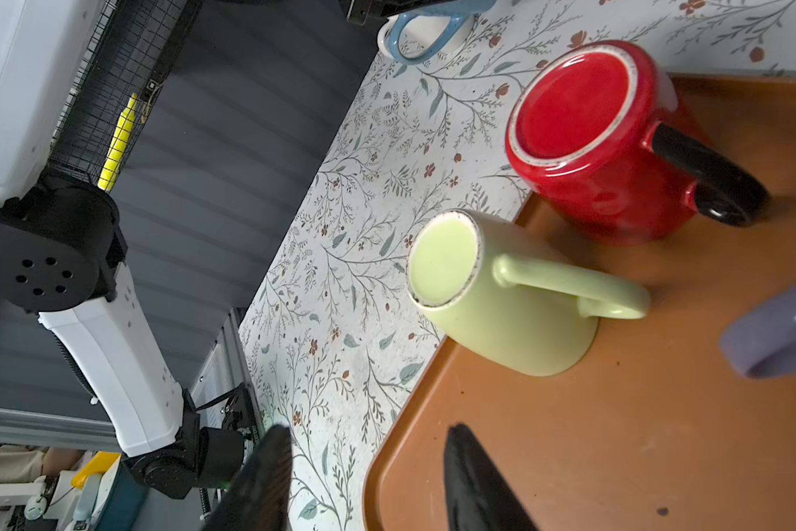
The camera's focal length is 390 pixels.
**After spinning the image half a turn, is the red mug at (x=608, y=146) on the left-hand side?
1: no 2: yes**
2

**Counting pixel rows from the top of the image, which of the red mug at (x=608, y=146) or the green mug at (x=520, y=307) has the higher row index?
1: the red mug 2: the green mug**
2

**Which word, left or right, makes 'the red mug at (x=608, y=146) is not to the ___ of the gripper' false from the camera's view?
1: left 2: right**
2

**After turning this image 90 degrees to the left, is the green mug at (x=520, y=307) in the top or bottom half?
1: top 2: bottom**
1

